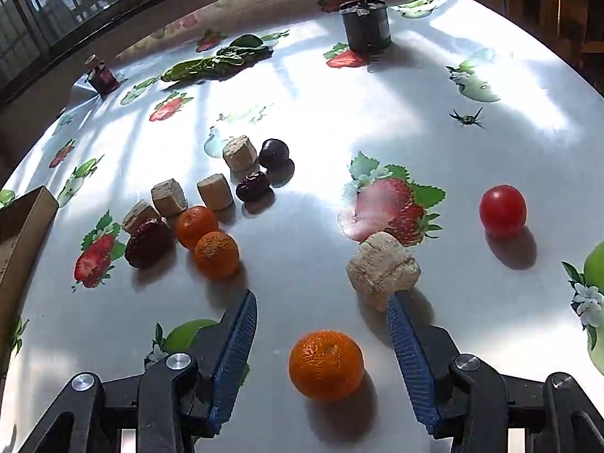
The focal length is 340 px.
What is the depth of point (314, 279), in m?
0.20
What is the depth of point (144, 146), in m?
0.38
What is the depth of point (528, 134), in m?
0.23
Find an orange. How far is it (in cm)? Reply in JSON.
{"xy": [326, 363], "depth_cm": 13.7}
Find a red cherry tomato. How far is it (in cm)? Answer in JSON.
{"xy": [503, 205], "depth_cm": 17.0}
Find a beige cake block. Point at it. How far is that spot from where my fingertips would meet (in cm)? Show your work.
Where the fingertips would meet: pixel (322, 301), depth ≈ 12.9 cm
Beige cake block: pixel (381, 269), depth ≈ 16.1 cm
Forward = object depth - fingertip depth = 16.1 - 12.9 = 3.2 cm
Right of the fingertips ≈ 2.9 cm
Down from the fingertips ≈ -0.7 cm
Total distance = √(forward² + right² + down²) = √(3.2² + 2.9² + (-0.7)²) = 4.4 cm
